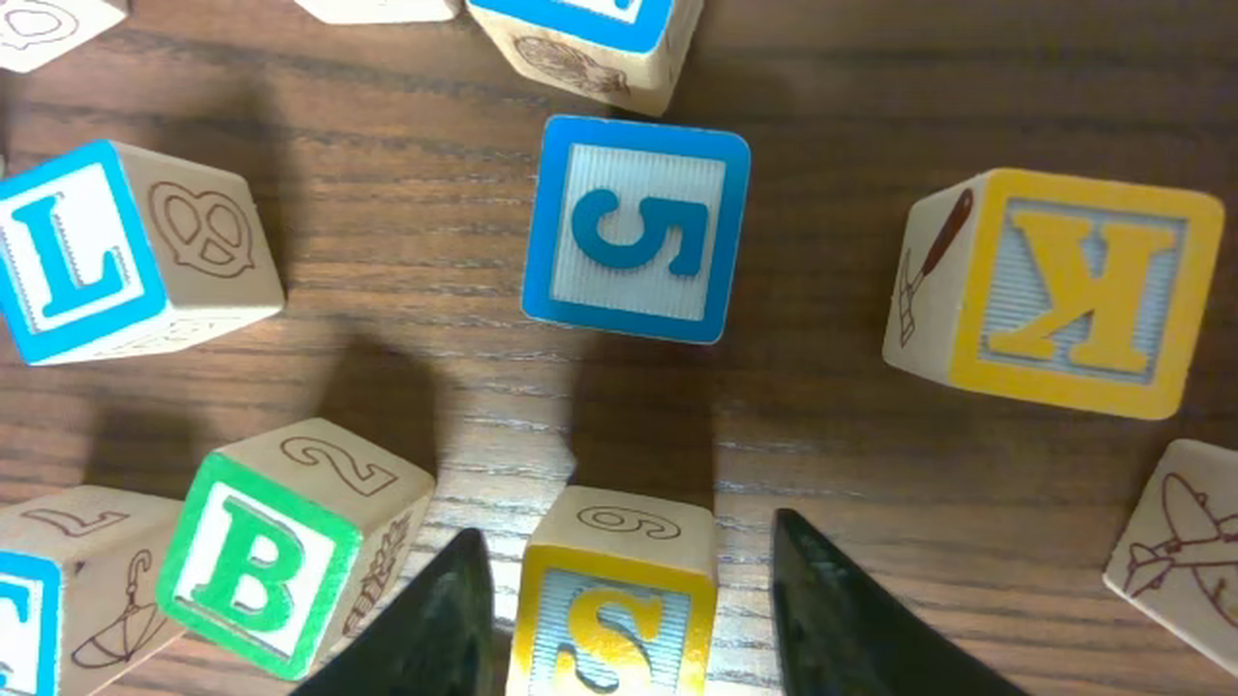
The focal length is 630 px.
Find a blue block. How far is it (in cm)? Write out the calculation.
Position in the image: (643, 184)
Edge pixels: (621, 331), (651, 126)
Size in the image = sqrt((651 - 621)^2 + (331 - 126)^2) = 207 px
Real size ≈ 2.9 cm
Distance from the camera = focal length * real size / size in the image = 630 * 2.9 / 207 = 8.8 cm
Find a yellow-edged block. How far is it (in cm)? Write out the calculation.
Position in the image: (621, 557)
Edge pixels: (522, 588), (712, 614)
Size in the image = sqrt((712 - 522)^2 + (614 - 588)^2) = 192 px
Real size ≈ 2.9 cm
Distance from the camera = focal length * real size / size in the image = 630 * 2.9 / 192 = 9.5 cm
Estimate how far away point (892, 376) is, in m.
0.116
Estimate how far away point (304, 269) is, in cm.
13.0
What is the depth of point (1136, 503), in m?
0.112
